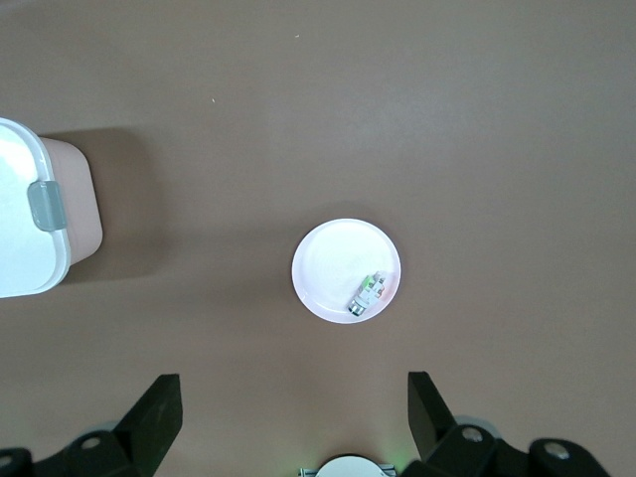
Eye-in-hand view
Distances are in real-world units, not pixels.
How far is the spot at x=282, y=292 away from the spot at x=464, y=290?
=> Around 32.0 centimetres
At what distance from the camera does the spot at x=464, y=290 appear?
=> Around 67.3 centimetres
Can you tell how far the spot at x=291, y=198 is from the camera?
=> Around 64.9 centimetres
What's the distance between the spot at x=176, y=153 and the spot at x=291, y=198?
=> Around 20.5 centimetres
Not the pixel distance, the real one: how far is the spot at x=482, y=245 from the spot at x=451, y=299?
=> Around 10.7 centimetres
